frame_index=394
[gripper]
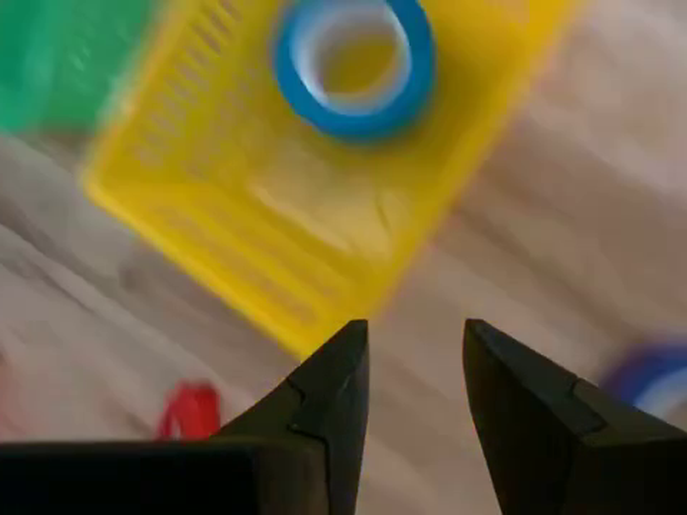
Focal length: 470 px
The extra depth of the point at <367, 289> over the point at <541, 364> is 4.9 inches.
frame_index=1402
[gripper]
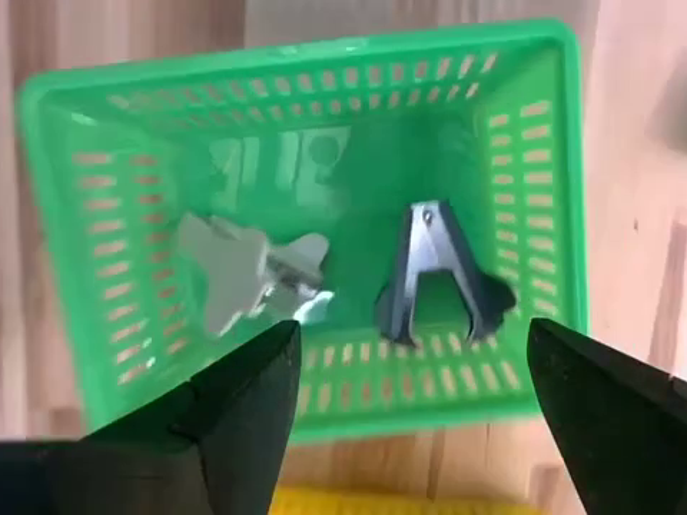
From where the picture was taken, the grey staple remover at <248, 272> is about 5.7 inches away.
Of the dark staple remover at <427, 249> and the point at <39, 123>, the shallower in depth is the point at <39, 123>.
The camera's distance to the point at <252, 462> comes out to 3.0 inches.
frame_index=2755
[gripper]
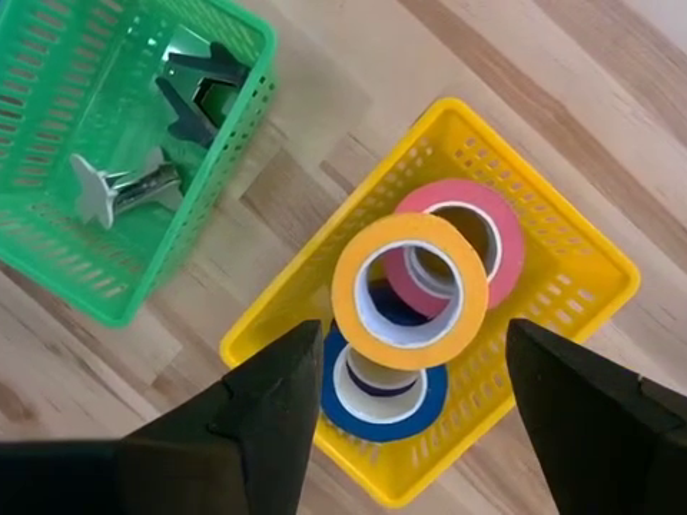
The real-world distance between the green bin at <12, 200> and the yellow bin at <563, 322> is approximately 11.2 inches.
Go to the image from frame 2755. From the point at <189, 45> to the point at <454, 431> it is 9.3 inches.
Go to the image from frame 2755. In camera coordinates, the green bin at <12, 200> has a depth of 10.1 inches.
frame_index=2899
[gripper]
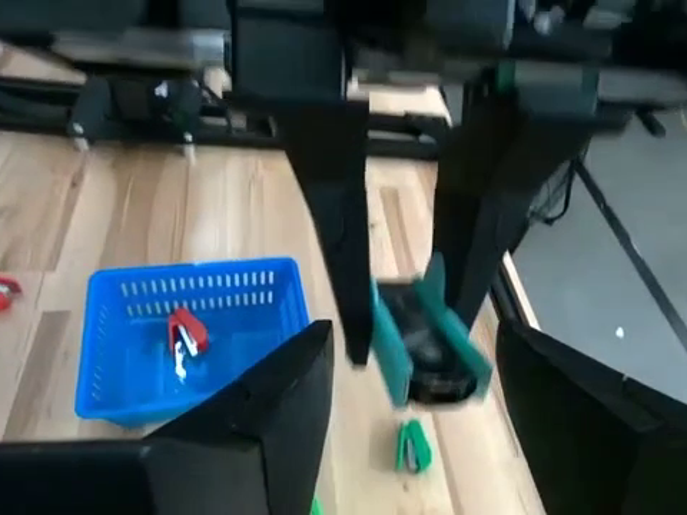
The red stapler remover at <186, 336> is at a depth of 14.9 inches.
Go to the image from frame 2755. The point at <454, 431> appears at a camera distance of 8.2 inches.
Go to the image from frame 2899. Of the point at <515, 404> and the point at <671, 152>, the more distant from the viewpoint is the point at <671, 152>.
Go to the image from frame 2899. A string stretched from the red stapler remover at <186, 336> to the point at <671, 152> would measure 118.5 inches.
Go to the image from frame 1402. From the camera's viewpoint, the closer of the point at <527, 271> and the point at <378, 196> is the point at <527, 271>.
